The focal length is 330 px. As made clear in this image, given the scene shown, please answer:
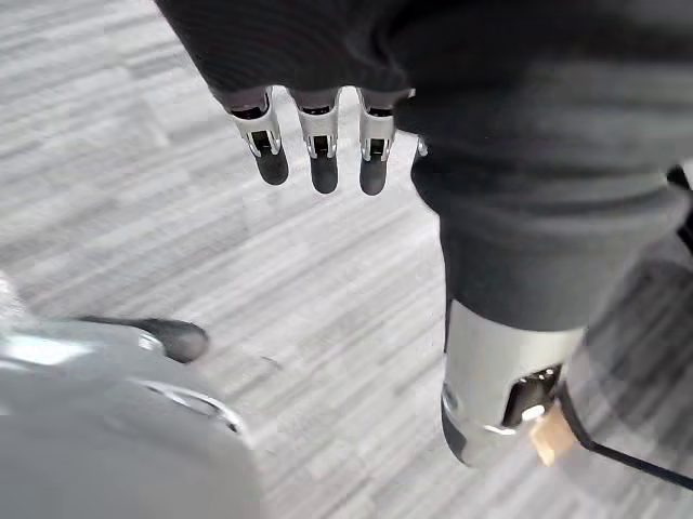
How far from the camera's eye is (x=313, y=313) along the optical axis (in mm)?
592

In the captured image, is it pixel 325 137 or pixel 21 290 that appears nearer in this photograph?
pixel 325 137

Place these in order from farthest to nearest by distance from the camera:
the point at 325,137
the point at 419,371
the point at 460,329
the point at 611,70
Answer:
the point at 419,371 → the point at 325,137 → the point at 460,329 → the point at 611,70

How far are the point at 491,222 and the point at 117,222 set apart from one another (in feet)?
2.027

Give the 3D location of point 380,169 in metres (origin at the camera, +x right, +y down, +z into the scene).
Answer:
(0.014, -0.056, 0.183)

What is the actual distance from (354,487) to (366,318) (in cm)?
29.9

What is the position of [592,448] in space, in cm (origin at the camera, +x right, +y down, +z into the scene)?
(55.3, 41.8, 76.5)

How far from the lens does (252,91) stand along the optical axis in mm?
93

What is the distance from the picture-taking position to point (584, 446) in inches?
30.11

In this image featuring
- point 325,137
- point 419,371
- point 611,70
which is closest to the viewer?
point 611,70

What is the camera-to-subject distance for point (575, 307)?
6.4cm

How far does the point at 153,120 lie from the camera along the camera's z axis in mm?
565

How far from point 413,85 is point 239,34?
0.041m

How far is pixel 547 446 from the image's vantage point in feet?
2.441

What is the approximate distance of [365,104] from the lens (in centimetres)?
13.4

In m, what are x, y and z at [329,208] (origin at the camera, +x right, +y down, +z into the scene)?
(-0.050, -0.118, 0.632)

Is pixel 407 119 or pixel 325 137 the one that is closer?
pixel 407 119

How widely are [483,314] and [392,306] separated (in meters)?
0.582

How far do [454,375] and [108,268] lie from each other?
0.587 meters

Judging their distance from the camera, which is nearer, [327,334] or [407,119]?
[407,119]

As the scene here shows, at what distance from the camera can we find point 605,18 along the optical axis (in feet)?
0.126

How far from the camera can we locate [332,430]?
0.580 meters

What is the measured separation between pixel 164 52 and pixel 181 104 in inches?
4.12
